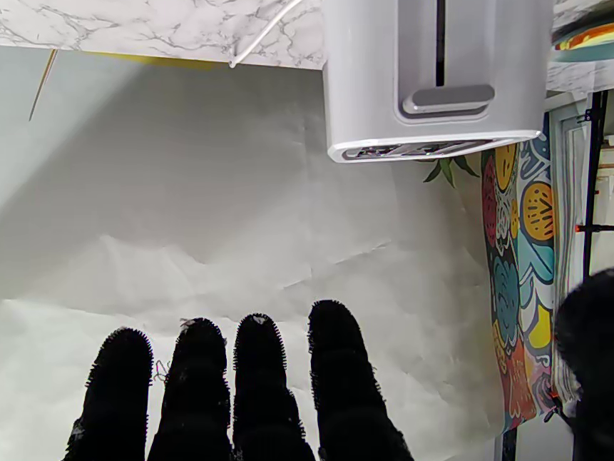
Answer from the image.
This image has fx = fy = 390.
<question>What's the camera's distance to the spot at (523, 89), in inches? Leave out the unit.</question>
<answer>9.3</answer>
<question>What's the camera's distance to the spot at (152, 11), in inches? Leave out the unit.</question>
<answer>16.0</answer>
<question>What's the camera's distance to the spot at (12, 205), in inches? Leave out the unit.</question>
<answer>23.9</answer>
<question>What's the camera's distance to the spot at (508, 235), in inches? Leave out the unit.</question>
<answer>49.8</answer>
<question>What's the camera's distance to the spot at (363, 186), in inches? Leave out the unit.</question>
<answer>36.1</answer>
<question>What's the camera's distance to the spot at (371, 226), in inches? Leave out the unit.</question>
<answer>36.7</answer>
